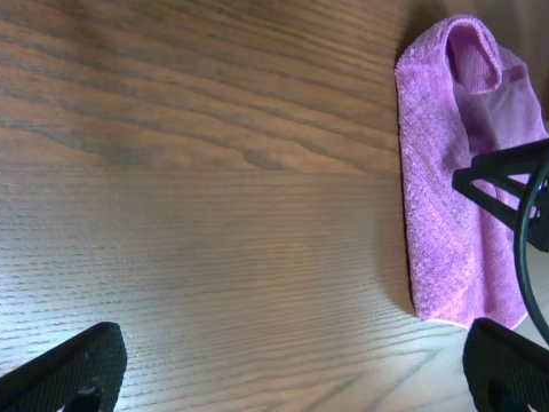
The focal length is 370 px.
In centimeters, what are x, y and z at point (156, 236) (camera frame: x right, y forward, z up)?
(-7.0, 22.4, -1.8)

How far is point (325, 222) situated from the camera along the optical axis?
282 millimetres

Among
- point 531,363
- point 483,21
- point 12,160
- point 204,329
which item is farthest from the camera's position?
point 483,21

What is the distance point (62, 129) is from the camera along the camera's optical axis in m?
0.192

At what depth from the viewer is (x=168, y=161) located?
22.0 centimetres

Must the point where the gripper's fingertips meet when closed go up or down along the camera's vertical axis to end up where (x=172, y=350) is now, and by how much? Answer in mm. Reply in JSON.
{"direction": "down", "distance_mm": 59}

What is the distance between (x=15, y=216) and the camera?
0.189 metres

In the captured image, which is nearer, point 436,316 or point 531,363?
point 531,363

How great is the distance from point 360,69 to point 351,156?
6.4cm

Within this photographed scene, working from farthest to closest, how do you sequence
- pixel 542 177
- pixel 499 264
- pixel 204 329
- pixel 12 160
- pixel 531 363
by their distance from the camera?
pixel 499 264
pixel 204 329
pixel 542 177
pixel 12 160
pixel 531 363

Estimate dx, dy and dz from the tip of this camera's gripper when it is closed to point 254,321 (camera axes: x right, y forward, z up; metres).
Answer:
(-0.017, 0.171, -0.048)

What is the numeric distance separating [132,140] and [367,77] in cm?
17.6

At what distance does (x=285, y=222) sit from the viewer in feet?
0.869

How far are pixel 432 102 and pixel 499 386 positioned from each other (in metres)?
0.268

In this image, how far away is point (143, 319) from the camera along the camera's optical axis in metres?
0.228

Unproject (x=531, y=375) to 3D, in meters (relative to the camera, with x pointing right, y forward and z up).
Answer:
(0.046, 0.063, -0.030)

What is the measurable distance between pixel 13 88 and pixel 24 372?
0.160 meters

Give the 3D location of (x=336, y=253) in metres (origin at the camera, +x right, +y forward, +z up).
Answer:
(0.050, 0.293, -0.038)

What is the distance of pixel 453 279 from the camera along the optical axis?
339mm

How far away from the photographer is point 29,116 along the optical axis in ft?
0.605

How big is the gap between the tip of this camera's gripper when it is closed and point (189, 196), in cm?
15.0

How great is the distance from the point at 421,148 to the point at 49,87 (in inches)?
10.19

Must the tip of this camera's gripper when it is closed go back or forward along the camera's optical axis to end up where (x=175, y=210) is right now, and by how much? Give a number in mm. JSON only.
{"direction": "forward", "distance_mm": 131}

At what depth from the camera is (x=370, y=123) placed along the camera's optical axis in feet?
0.939

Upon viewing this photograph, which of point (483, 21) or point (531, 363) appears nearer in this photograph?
point (531, 363)

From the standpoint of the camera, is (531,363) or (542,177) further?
(542,177)

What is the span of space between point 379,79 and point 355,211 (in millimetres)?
104
